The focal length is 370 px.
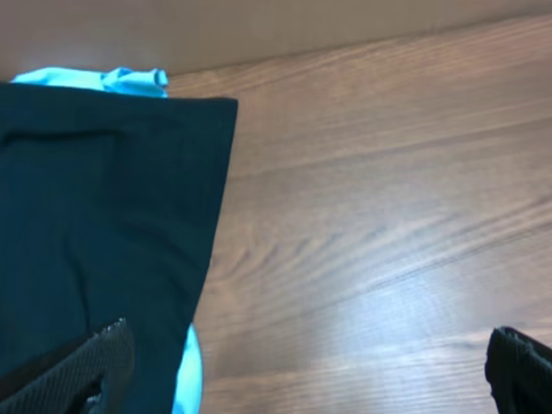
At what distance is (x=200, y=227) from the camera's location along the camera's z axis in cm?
41.2

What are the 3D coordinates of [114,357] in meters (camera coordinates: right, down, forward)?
(-0.038, 0.035, 0.091)

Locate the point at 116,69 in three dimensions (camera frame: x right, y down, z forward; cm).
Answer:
(-19.3, -16.8, 47.5)

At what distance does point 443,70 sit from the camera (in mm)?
451

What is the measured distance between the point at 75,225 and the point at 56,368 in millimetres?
371

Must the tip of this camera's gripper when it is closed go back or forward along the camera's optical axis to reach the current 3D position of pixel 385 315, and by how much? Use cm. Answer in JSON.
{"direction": "forward", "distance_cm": 25.8}

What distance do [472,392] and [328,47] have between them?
1.400 feet

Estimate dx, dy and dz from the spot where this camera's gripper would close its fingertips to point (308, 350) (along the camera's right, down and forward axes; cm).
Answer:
(2.3, 10.2, 25.7)

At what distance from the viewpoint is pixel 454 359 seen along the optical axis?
32.9 cm

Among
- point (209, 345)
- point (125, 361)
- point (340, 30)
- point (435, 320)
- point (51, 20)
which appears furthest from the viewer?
point (340, 30)

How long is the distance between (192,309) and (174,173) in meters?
0.15

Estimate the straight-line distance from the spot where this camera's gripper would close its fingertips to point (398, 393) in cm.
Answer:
28.6

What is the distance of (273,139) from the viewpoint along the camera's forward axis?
1.464 feet

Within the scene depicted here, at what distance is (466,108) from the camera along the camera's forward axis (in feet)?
1.40

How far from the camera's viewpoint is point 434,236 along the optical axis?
0.37 metres

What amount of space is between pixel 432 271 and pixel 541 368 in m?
0.31

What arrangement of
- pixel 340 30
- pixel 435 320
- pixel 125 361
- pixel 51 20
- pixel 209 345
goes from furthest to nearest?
1. pixel 340 30
2. pixel 51 20
3. pixel 209 345
4. pixel 435 320
5. pixel 125 361

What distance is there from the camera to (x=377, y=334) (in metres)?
0.35

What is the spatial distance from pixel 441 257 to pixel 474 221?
0.180 feet

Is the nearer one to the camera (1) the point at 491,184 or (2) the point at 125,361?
(2) the point at 125,361

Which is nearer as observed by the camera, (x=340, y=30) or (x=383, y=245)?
(x=383, y=245)

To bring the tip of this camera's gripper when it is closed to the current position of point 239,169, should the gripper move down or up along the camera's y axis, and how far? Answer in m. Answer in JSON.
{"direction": "up", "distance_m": 0.077}

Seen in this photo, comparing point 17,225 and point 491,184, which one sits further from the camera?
point 17,225

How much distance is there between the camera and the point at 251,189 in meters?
0.42

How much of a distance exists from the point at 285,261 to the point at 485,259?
204 millimetres

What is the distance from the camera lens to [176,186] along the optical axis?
42.9 centimetres

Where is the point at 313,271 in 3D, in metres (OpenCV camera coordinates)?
(0.039, 0.066, 0.379)
